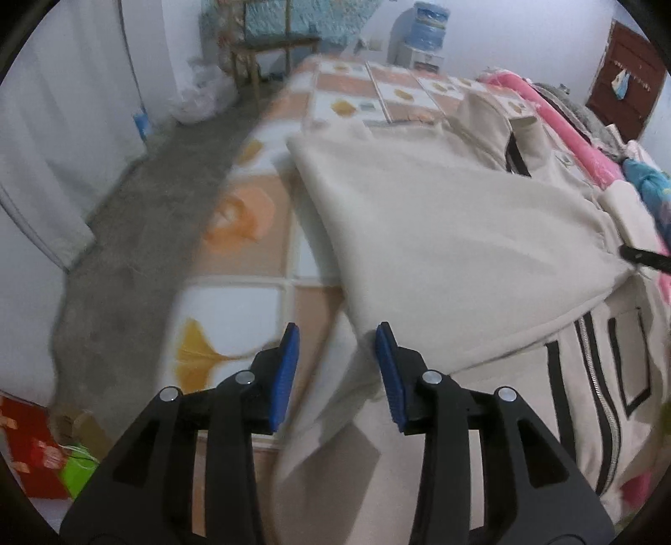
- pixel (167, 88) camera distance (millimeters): 1012
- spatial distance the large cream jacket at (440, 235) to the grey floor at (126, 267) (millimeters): 953
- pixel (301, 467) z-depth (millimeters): 100
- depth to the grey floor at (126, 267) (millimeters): 673
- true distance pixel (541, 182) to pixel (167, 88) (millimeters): 1783
